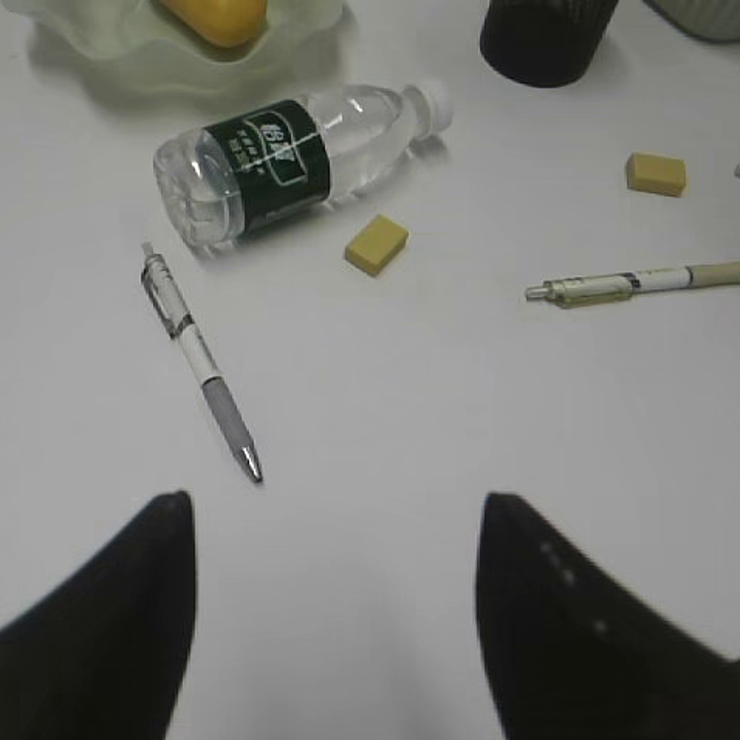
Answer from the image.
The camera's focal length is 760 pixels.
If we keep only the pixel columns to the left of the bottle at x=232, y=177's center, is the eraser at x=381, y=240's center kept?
No
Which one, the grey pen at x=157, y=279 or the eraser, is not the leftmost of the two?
The eraser
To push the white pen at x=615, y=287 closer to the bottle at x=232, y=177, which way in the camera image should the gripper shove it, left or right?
Left
